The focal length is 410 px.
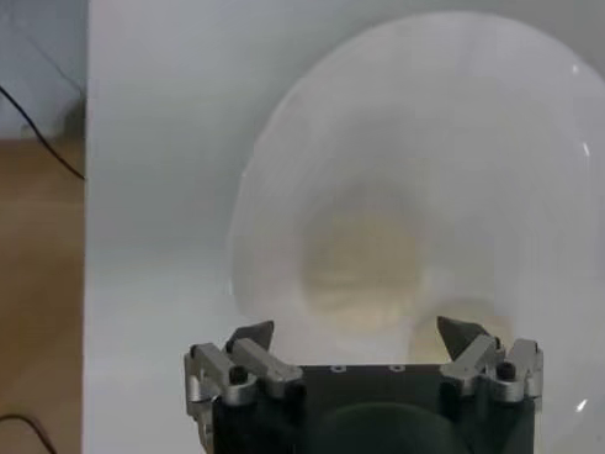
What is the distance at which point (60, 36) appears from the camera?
2.423 ft

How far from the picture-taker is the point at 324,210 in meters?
0.267

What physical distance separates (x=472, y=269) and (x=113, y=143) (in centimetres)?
25.2

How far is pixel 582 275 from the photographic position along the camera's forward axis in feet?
0.970

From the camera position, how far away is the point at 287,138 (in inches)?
10.02

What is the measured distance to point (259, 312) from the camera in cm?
26.2

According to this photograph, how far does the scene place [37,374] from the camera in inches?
36.92

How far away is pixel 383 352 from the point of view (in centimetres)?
28.2

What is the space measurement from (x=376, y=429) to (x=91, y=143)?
0.749ft

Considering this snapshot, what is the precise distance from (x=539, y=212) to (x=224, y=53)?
24.6 cm

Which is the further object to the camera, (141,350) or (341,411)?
(141,350)

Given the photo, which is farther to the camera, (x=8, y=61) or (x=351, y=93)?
(x=8, y=61)

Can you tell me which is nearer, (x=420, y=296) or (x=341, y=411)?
(x=341, y=411)

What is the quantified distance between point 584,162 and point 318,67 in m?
0.209

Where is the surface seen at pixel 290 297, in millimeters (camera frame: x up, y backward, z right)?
(-46, -268, -8)

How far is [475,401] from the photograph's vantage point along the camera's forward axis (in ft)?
0.456

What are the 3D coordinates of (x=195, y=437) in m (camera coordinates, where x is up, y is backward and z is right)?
(-0.140, -0.275, -0.071)

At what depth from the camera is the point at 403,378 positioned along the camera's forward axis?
152 mm

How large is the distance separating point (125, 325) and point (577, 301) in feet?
1.078

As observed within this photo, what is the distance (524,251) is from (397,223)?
103 mm

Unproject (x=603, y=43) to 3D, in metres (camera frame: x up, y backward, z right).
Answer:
(0.138, -0.286, 0.227)

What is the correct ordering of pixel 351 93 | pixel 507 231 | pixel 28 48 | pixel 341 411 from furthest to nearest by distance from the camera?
1. pixel 28 48
2. pixel 507 231
3. pixel 351 93
4. pixel 341 411

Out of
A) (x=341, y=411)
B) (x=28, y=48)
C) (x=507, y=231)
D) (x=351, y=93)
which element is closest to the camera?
(x=341, y=411)
